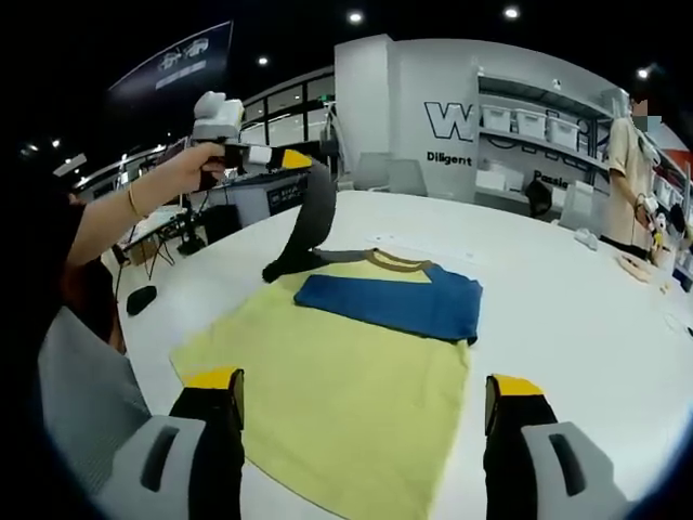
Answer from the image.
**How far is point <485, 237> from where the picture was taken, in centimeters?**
58.7

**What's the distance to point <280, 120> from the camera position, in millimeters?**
3323

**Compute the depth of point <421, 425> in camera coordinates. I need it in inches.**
7.0

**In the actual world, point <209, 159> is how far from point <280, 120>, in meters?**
4.231

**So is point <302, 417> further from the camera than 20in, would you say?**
no

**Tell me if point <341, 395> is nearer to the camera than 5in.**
no

